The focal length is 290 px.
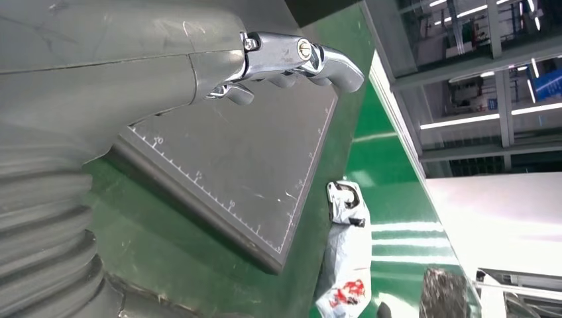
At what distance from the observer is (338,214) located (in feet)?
1.588

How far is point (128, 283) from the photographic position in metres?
0.229
